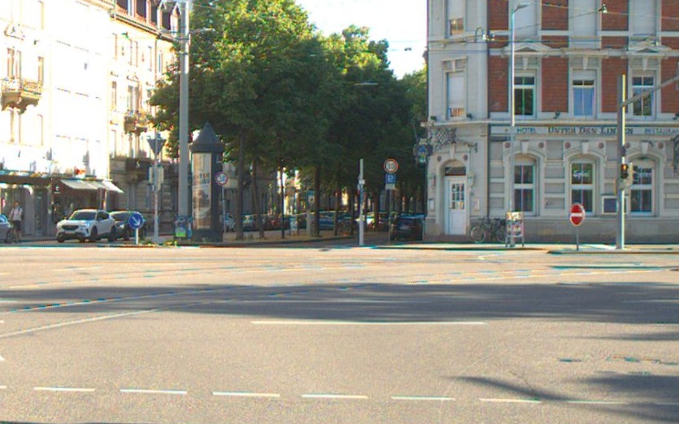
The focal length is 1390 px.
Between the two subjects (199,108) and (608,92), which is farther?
(199,108)

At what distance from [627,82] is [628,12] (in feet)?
9.20

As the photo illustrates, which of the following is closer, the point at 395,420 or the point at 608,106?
the point at 395,420

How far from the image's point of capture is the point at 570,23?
59165 mm

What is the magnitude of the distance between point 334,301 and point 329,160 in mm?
59962

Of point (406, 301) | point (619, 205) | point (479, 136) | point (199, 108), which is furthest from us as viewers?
point (199, 108)

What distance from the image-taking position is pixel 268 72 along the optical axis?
226 feet

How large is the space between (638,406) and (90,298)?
1096cm

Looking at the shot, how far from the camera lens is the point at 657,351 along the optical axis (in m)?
14.6

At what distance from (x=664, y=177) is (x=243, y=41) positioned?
20.9 meters

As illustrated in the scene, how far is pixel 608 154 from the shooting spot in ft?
195

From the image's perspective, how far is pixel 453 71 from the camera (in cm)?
6002

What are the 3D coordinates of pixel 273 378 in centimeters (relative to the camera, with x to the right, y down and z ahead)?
(-55, 131, 1143)

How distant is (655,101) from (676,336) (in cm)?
4496

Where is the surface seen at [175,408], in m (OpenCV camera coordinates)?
(-1.15, 1.32, 9.75)

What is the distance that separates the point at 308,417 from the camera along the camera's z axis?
9.70m

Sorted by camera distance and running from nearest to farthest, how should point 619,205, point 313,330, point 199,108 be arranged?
1. point 313,330
2. point 619,205
3. point 199,108

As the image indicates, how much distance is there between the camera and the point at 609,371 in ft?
41.9

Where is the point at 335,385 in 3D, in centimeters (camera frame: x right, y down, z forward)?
(-4, 134, 1136)

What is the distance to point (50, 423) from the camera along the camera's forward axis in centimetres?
899

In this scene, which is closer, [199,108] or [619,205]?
[619,205]

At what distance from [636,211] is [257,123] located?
19.1 metres

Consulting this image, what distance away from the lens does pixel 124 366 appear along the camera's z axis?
39.5 feet
